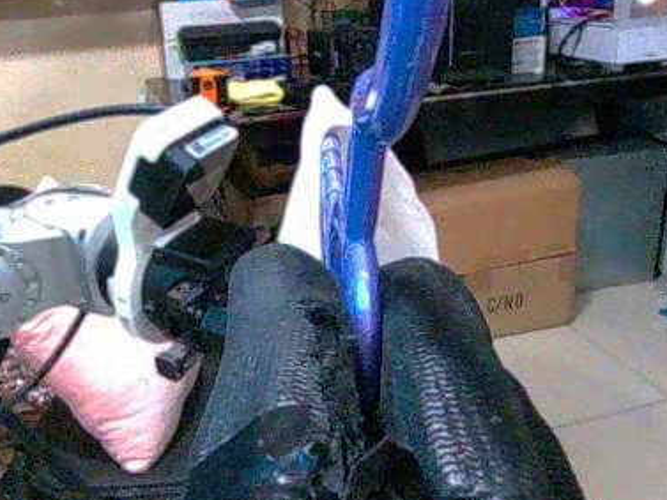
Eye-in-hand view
[INFO] estimated depth of the surface at column 276, row 393 (metres): 0.065
[INFO] estimated depth of the surface at column 29, row 292 (metres): 0.370
[INFO] estimated depth of the surface at column 372, row 470 (metres): 0.063
[INFO] estimated depth of the surface at column 153, row 401 (metres): 0.952
[INFO] estimated depth of the surface at column 230, row 80 (metres): 1.693
